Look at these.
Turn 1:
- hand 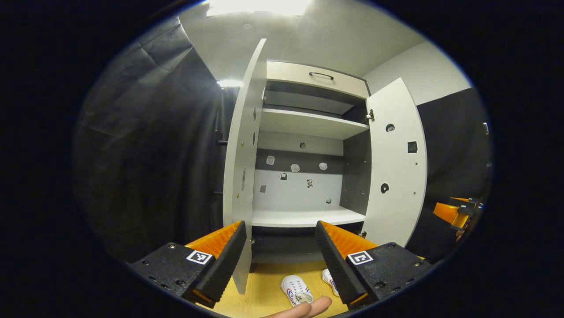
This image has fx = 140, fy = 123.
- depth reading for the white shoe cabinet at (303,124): 56.4 cm
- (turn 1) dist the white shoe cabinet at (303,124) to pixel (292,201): 43.3 cm
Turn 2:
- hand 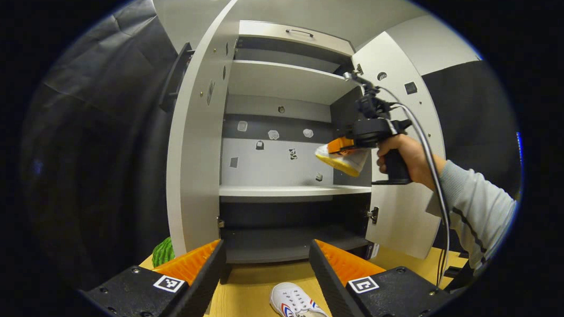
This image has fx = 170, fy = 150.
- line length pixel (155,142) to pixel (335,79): 88.8 cm
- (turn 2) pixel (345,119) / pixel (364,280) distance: 67.2 cm
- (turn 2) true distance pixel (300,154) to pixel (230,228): 43.4 cm
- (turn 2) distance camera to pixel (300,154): 69.8 cm
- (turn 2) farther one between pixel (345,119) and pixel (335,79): Pixel (345,119)
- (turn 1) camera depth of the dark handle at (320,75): 51.0 cm
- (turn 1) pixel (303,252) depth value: 47.8 cm
